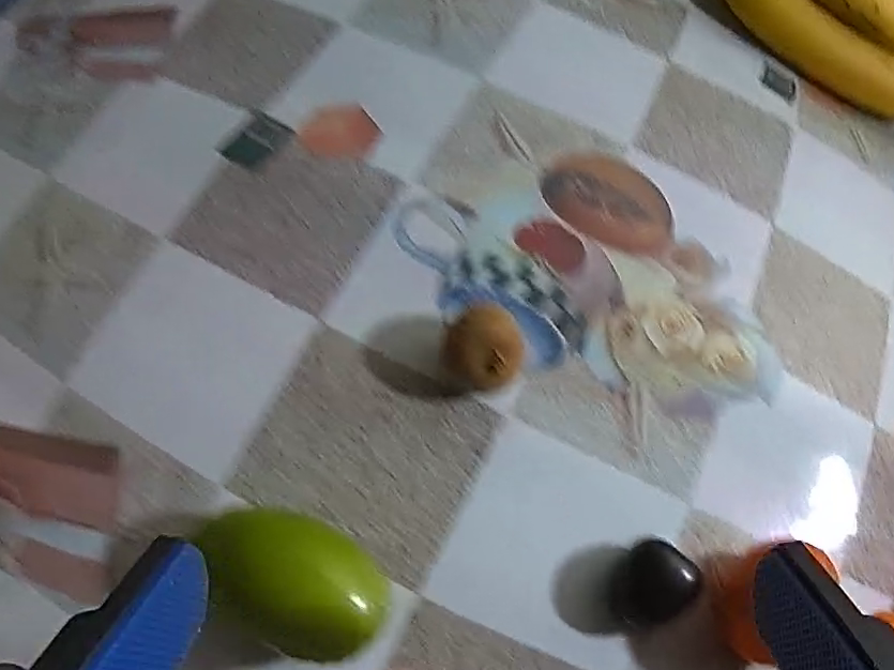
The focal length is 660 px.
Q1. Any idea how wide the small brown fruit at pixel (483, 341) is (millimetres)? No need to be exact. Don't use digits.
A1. Twenty-three millimetres.

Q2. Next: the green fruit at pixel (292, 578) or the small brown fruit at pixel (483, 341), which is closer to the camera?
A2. The green fruit.

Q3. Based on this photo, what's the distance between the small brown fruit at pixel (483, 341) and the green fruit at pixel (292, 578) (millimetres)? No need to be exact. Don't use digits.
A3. Eighty-three millimetres.

